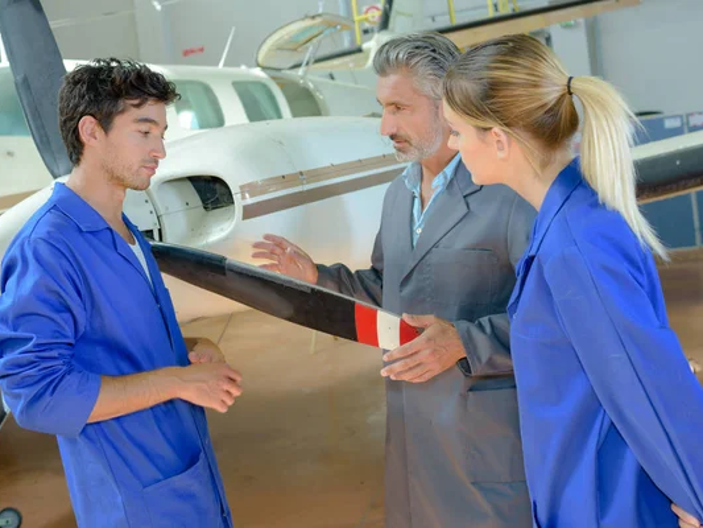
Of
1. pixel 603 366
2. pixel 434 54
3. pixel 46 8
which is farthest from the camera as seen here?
pixel 46 8

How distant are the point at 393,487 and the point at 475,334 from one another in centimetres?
57

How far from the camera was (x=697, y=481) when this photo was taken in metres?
1.30

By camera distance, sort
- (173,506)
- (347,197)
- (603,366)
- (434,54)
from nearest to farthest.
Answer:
(603,366)
(173,506)
(434,54)
(347,197)

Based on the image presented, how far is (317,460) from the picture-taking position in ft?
16.9

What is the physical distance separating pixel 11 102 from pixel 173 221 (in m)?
2.17

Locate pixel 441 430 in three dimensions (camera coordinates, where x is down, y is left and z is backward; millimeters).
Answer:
(438, -235, -2121)

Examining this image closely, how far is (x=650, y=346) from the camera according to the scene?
1307 mm

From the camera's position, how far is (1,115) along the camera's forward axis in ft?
15.6

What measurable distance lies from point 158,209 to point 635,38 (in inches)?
491

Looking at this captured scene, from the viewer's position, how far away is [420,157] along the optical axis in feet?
7.36

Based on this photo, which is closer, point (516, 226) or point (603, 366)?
point (603, 366)

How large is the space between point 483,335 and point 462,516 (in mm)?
488

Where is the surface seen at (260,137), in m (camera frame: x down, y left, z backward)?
(-0.59, 0.43, -3.80)

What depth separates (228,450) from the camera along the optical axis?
556 cm

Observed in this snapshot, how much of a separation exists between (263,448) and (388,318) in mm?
3660

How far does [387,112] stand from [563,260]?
1030 mm

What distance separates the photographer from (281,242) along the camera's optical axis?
2.55 m

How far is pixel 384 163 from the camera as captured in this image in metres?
4.30

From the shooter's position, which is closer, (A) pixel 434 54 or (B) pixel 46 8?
(A) pixel 434 54

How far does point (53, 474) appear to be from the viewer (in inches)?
214

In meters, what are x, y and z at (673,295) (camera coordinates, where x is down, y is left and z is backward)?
(0.36, -3.71, -9.35)

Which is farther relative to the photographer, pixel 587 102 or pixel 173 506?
pixel 173 506
